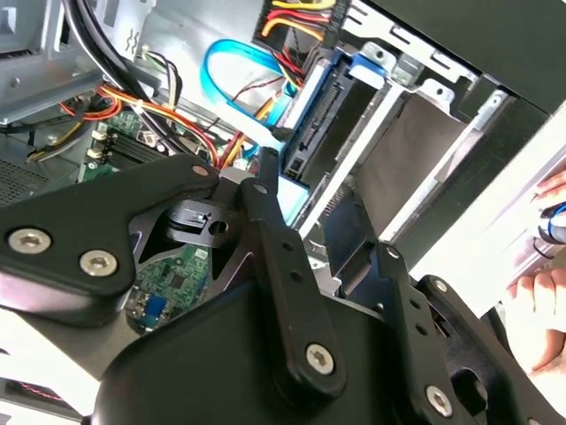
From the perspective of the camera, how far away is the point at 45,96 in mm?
228

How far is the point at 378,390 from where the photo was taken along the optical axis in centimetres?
7.2

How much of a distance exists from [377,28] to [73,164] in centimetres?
33.4

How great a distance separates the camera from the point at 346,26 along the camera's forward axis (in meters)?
0.150

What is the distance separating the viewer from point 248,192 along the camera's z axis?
0.112 m

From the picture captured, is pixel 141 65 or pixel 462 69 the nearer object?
pixel 462 69

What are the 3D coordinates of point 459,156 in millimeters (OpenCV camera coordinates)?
(90, -28, 177)

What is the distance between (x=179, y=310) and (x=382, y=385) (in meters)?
0.415

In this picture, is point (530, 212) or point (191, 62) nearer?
point (191, 62)

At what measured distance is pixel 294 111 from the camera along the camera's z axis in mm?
192

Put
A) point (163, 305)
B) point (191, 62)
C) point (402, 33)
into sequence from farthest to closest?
point (163, 305)
point (191, 62)
point (402, 33)

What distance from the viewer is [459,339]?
0.104 m

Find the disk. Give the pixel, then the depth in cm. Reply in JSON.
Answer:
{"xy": [324, 123], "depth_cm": 18.7}

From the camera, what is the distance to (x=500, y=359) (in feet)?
0.314

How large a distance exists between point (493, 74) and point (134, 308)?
437 mm

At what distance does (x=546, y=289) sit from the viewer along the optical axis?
0.382 meters

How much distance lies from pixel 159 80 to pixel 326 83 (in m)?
0.199

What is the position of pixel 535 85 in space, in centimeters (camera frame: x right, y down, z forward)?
(11.2, -5.5, 15.3)
